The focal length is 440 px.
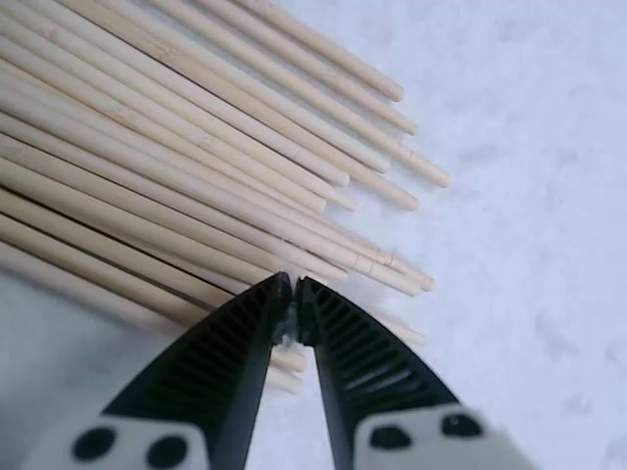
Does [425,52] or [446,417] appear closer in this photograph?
[446,417]

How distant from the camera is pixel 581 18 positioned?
216 millimetres

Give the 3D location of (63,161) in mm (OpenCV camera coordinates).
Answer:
(-77, -22, 132)

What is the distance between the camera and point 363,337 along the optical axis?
10.5 cm

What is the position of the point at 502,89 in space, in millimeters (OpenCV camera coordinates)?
(80, -65, 196)

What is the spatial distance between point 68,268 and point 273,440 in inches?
3.40

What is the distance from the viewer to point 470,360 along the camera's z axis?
185mm

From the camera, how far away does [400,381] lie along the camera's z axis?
9.1 cm

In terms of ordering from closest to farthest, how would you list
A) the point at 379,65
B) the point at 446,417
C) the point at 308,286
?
the point at 446,417
the point at 308,286
the point at 379,65

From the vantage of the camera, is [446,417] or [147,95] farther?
[147,95]

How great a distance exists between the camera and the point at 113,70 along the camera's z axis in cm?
14.1

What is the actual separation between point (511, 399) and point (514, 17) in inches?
6.70

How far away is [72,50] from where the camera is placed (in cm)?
13.7

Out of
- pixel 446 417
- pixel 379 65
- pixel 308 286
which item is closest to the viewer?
pixel 446 417

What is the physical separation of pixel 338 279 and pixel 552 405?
11.9 cm

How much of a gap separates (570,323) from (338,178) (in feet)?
0.42

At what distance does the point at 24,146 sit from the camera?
12.9 cm

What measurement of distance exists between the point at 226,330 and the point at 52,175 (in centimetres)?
7.3

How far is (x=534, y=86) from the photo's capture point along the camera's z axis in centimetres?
20.1

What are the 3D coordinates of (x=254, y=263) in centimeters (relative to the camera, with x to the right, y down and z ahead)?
(-2.3, 1.0, 14.9)

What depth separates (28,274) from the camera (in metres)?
0.13

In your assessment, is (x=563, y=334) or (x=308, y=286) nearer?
(x=308, y=286)

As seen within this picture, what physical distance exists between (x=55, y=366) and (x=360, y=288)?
0.10m
